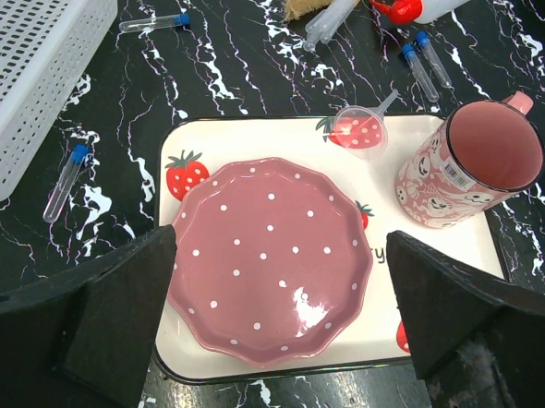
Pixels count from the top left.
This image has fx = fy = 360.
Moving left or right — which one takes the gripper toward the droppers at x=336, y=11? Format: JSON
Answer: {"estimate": "right"}
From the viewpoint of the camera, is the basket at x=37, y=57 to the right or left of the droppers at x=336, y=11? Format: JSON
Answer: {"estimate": "left"}
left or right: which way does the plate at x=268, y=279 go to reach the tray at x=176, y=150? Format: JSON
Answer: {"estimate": "left"}
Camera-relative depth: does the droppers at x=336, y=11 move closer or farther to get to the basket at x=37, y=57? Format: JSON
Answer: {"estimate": "closer"}
